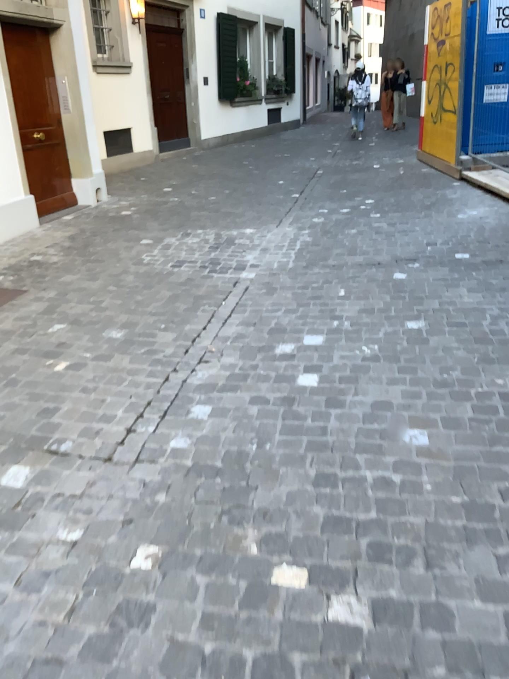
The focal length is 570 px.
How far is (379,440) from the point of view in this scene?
7.05 feet

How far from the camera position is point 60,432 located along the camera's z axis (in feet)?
7.69

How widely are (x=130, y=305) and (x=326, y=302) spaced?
1255 millimetres

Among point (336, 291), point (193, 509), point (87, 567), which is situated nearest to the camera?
point (87, 567)

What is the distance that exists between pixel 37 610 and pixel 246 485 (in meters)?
0.74

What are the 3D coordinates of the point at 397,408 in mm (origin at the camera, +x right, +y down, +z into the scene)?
(596, 315, 2346)

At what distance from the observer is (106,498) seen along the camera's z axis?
196 cm

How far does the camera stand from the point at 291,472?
202 centimetres

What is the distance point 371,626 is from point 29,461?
1.39 meters

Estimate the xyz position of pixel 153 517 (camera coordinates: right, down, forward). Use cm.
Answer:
(-32, 60, 185)

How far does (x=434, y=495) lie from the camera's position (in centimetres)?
184

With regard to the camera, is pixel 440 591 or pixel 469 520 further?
pixel 469 520

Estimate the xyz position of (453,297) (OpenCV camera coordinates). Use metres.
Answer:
(1.21, -0.21, 3.43)

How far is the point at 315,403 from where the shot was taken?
2439 mm

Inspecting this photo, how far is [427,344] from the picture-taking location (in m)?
2.86

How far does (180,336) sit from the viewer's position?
3188 millimetres

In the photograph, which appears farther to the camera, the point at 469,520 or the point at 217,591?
the point at 469,520

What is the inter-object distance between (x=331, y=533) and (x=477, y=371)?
4.05 feet

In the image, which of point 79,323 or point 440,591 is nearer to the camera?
point 440,591

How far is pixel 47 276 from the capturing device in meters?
4.29

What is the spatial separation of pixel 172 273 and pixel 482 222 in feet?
9.00

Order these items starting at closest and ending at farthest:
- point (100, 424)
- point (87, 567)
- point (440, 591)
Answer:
1. point (440, 591)
2. point (87, 567)
3. point (100, 424)

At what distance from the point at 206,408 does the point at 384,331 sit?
3.69 feet
